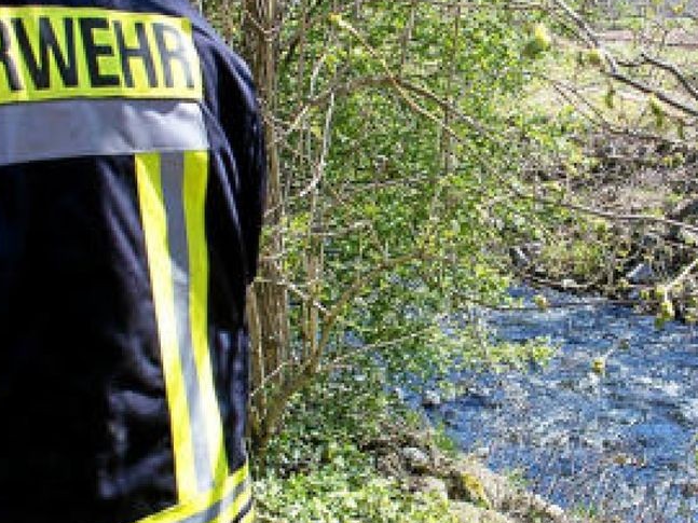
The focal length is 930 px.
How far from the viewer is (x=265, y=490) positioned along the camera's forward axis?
415cm

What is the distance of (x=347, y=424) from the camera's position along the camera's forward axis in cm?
567

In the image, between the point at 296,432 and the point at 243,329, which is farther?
the point at 296,432

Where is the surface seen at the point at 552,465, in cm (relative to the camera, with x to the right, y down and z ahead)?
(173, 173, 771)

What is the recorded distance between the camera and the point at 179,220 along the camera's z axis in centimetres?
139

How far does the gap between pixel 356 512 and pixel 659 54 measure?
2448 millimetres

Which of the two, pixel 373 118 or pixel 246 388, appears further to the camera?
pixel 373 118

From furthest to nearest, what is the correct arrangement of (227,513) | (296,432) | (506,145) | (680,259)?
(680,259), (296,432), (506,145), (227,513)

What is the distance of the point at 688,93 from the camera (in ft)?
7.62

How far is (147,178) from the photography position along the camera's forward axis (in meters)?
1.35

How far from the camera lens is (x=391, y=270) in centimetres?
456

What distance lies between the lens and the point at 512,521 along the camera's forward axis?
5.69m

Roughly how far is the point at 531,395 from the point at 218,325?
789 centimetres

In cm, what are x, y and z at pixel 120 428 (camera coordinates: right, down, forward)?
(-31, 23, 132)

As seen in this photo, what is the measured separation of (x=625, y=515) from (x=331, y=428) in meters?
2.75

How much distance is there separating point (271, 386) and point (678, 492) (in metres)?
4.55

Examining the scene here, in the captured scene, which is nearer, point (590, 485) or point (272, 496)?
point (272, 496)

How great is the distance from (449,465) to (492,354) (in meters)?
0.84

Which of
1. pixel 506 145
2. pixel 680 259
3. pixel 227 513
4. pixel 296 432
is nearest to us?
pixel 227 513

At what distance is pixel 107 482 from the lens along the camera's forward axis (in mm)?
1316

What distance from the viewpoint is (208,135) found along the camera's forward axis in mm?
1434

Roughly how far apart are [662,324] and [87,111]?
1.55 m

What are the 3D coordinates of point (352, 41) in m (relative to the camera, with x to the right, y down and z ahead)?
(0.02, -0.85, 3.64)
